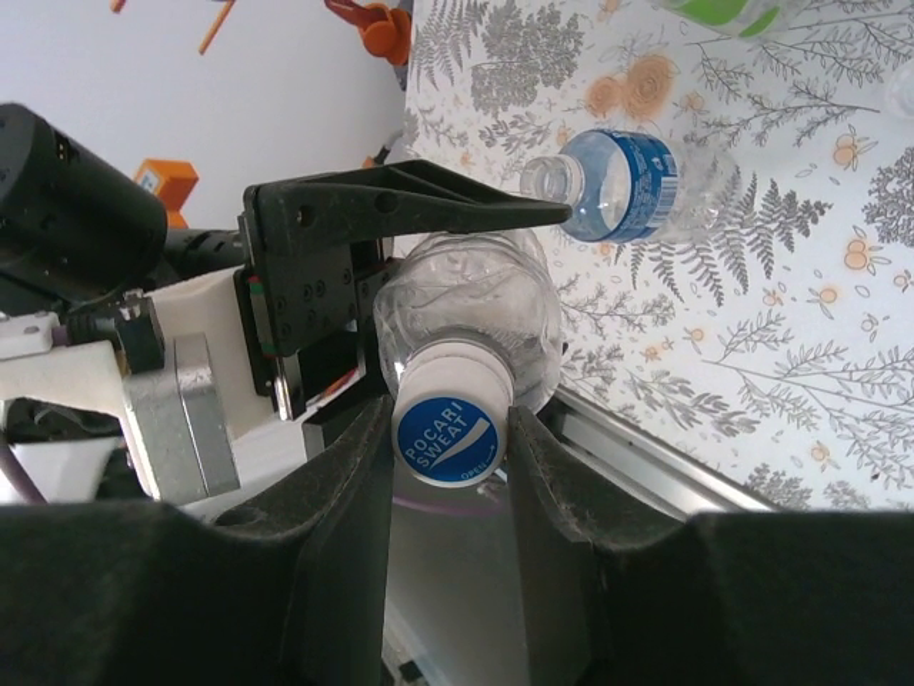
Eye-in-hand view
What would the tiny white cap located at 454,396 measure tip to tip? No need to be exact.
4 cm end to end.
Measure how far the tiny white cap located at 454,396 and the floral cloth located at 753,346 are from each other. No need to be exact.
I get 31 cm.
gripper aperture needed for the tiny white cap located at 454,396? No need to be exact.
Somewhere near 3 cm.
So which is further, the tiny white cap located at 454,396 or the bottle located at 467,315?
That's the bottle.
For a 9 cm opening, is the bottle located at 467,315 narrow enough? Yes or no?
yes
